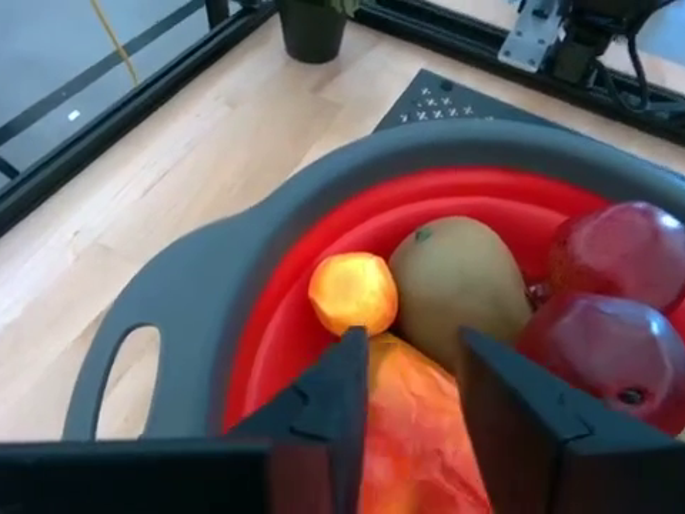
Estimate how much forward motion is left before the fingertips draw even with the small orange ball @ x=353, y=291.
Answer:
Roughly 0.03 meters.
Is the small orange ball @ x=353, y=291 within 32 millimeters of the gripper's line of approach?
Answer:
yes
